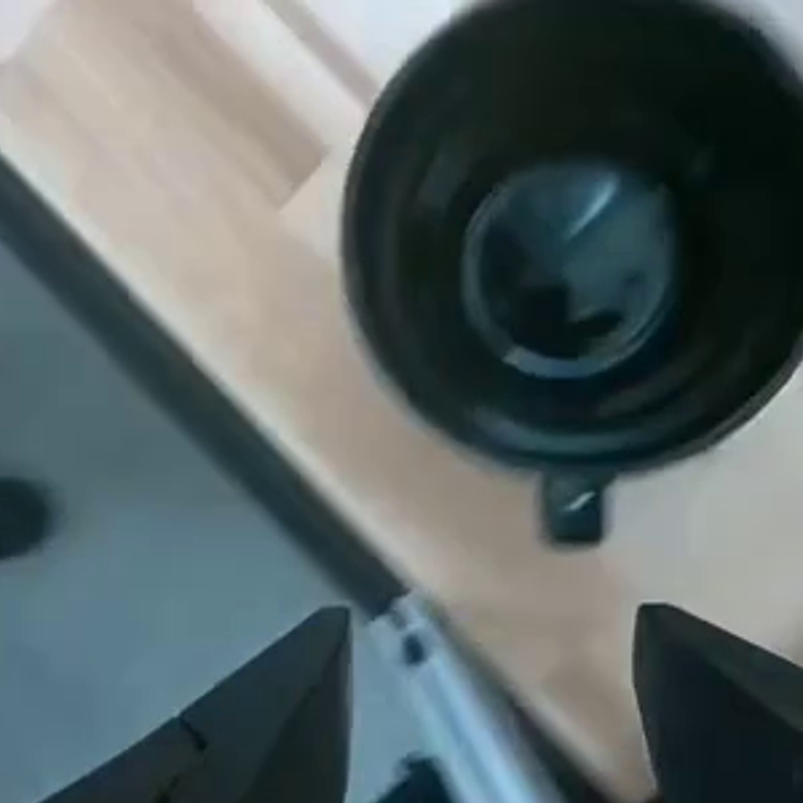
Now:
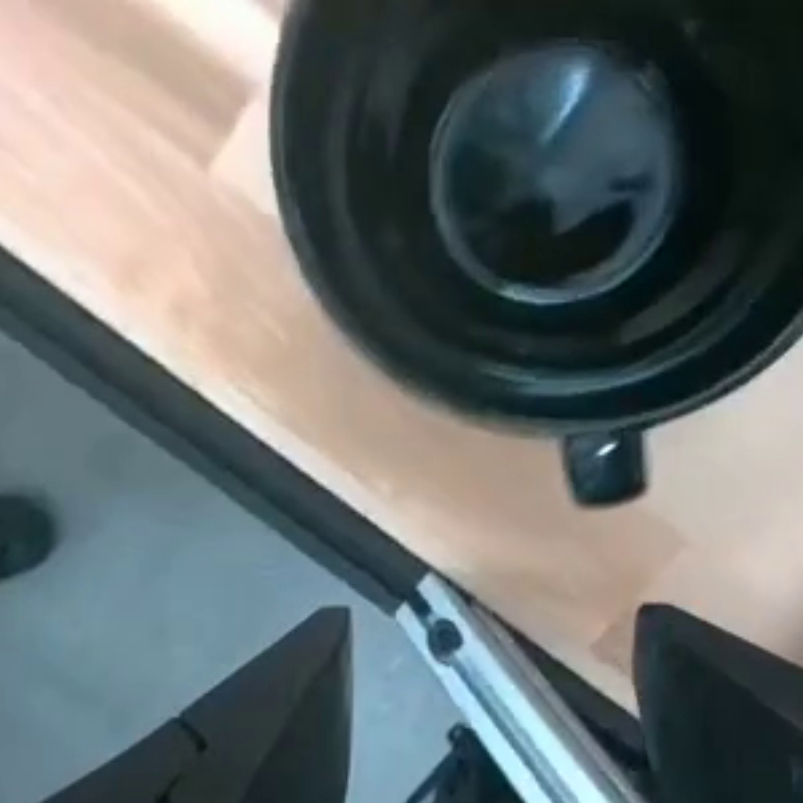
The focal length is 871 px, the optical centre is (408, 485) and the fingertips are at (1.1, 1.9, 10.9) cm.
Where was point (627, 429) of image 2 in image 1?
[600, 483]
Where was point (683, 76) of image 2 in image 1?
[686, 203]
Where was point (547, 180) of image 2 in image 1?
[565, 271]
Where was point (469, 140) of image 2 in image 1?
[503, 227]
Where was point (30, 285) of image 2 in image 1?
[99, 283]
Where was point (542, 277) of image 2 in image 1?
[543, 350]
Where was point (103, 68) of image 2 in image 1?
[204, 115]
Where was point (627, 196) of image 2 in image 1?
[628, 294]
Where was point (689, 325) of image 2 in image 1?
[656, 408]
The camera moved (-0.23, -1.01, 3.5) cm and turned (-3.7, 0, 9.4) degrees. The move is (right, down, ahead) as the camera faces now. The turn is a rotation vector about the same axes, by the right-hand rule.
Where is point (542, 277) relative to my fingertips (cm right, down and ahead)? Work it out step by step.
In image 1: (543, 350)
Lens distortion: small
Without the rotation = (543, 350) rotated by (3.7, 0, -9.4) degrees = (516, 271)
Disparity in x = 516 - 542 = -26 px
Pixels from centre = 516 - 408 = 108 px
Depth = (focal length * move right - pixels from centre * move ahead) / disparity = (871 * (-0.23) - 108 * 3.5) / (-26) = (-200.33 - 378) / (-26) = -578.33 / (-26) = 22.2 cm
Right of the camera = (x - centre x) * depth / focal length = (542 - 408) * 22.2 / 871 = 3.4 cm
Down from the camera = (y - centre y) * depth / focal length = (277 - 485) * 22.2 / 871 = -5.3 cm
Offset = (right, down, depth) - fingertips = (3.4, -5.3, 22.2) - (1.1, 1.9, 10.9) = (2.3, -7.2, 11.3) cm
Would closing now pinch that exact spot? no
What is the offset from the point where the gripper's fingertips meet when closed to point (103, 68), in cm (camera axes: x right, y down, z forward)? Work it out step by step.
In image 1: (204, 115)
Lens distortion: small
Without the rotation = (204, 115) rotated by (3.7, 0, -9.4) degrees = (134, 87)
Disparity in x = 134 - 103 = 31 px
Pixels from centre = 134 - 408 = -274 px
Depth = (focal length * move right - pixels from centre * move ahead) / disparity = (871 * (-0.23) - (-274) * 3.5) / 31 = (-200.33 - (-959)) / 31 = 758.67 / 31 = 24.5 cm
Right of the camera ~ -8.7 cm
Down from the camera ~ -11.9 cm
Offset = (right, down, depth) - fingertips = (-8.7, -11.9, 24.5) - (1.1, 1.9, 10.9) = (-9.8, -13.8, 13.6) cm
Would closing now pinch that exact spot? no
